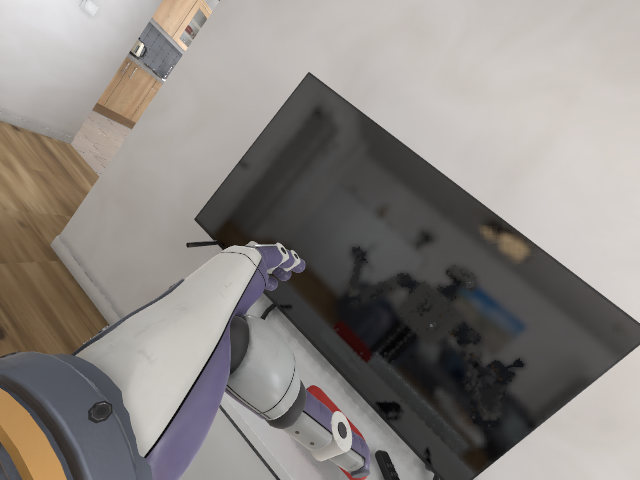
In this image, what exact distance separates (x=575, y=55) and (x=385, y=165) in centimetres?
75.3

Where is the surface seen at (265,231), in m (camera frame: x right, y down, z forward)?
(-0.176, -0.027, 0.749)

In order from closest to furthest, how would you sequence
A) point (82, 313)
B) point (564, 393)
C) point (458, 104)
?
point (564, 393), point (458, 104), point (82, 313)

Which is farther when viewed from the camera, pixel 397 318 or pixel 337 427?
pixel 397 318

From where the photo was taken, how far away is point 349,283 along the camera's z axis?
0.69 metres

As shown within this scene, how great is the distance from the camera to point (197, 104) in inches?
42.45

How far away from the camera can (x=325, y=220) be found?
706mm

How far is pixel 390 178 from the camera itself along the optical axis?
2.184ft

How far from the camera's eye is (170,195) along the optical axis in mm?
1100

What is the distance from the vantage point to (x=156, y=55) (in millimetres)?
3646

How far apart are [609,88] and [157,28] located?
504.1 cm

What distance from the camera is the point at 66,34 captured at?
5.590 feet

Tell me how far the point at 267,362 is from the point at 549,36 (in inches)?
49.84

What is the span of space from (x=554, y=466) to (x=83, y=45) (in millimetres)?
3576

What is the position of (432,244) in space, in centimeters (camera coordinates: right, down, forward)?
(30.9, 1.2, 63.7)

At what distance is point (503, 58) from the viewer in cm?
80.0

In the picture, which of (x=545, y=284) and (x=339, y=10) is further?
(x=339, y=10)

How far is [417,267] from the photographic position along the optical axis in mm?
644

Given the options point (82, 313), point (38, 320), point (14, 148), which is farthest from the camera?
point (14, 148)

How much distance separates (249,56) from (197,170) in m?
0.55

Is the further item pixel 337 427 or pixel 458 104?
pixel 458 104

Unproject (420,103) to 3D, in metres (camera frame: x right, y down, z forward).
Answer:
(0.371, -0.505, 0.858)

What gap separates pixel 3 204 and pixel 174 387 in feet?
6.79
